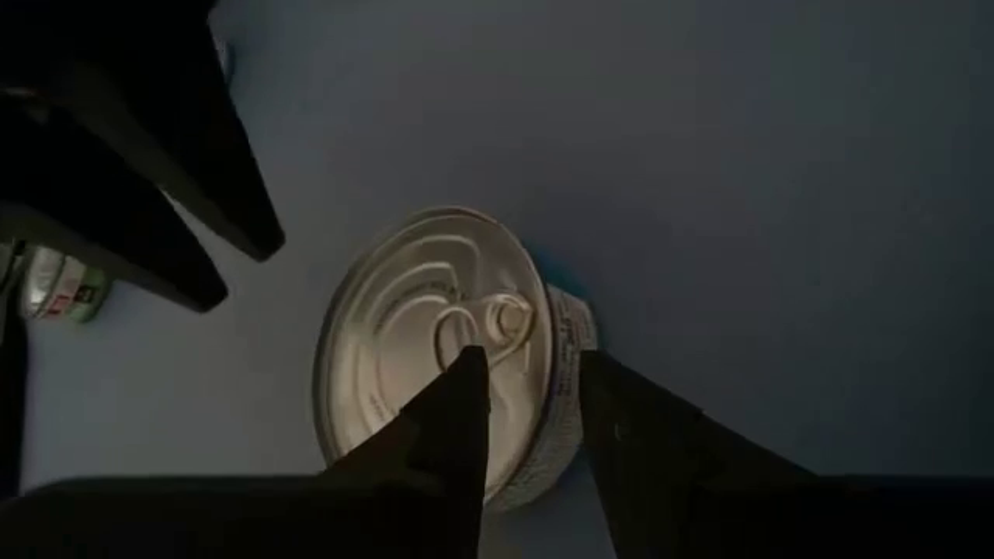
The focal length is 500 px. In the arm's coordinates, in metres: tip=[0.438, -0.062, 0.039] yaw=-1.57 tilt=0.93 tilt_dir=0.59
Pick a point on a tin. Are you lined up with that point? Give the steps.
Tin: pixel (443, 292)
Going straight down, the gripper lands at: (559, 375)
Offset right in the image ≈ -0.033 m
Offset up in the image ≈ 0.026 m
Image right, in the arm's axes = (cos(yaw), sin(yaw)) = (cos(-1.57), sin(-1.57)) = (0.001, -1.000)
Image up, in the arm's axes = (-sin(yaw), cos(yaw)) = (1.000, 0.001)
Move = offset right * image right + offset up * image up = -0.033 * (0.001, -1.000) + 0.026 * (1.000, 0.001) = (0.026, 0.033) m
New position = tip + move = (0.438, -0.062) + (0.026, 0.033) = (0.464, -0.029) m
Distance to move = sqrt(0.026^2 + 0.033^2) = 0.042 m
Lined up (within 0.02 m)? 0.042 >= 0.02, so no
